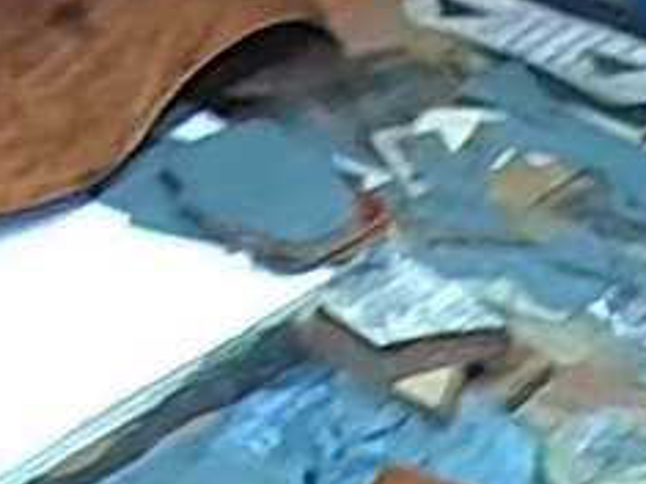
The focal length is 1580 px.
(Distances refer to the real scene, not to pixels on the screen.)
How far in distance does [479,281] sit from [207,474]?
24.2cm

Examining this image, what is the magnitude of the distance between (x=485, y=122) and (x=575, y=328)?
0.253 metres

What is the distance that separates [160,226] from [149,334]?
9.0 cm

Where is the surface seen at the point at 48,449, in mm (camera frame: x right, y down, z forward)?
(-152, 115, 893)

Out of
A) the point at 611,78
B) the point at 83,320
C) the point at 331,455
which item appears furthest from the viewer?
the point at 611,78

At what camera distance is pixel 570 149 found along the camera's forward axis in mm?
1158

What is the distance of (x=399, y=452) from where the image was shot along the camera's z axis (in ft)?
2.907

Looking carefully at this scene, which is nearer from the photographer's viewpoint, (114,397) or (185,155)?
(114,397)

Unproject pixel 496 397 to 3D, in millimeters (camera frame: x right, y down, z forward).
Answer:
(101, 90, 919)

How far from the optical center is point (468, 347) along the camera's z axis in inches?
36.62

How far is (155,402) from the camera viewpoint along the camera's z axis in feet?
3.033

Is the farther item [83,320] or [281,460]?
[83,320]

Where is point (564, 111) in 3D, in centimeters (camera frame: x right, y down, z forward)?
(18.5, -10.0, 119.5)

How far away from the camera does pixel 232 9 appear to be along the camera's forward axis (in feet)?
3.559

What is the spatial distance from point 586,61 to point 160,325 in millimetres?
448

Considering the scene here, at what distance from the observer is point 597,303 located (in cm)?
101.1

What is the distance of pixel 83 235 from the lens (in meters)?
1.043

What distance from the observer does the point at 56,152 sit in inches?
41.06

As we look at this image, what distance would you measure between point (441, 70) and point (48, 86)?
1.129ft

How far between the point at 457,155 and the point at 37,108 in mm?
311

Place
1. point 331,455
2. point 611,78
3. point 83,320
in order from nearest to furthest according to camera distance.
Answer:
point 331,455
point 83,320
point 611,78

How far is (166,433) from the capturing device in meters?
0.933

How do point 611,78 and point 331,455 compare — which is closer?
point 331,455
